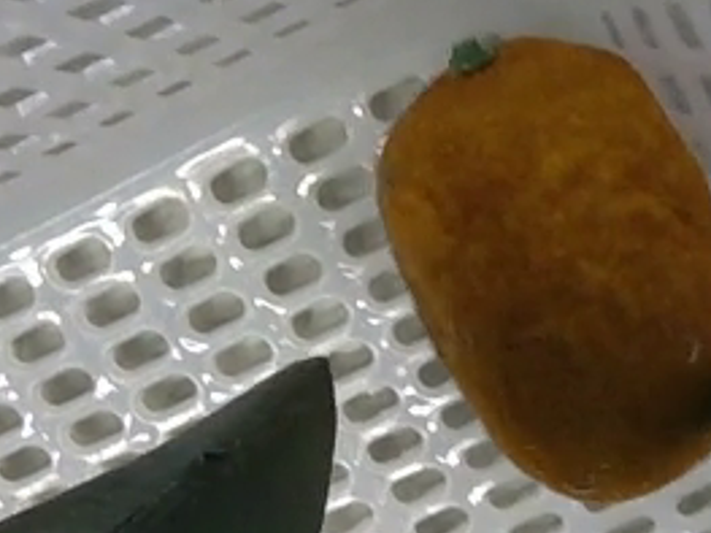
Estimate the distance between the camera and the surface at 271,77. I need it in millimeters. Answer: 176
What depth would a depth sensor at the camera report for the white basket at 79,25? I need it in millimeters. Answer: 125
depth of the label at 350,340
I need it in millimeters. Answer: No label in view
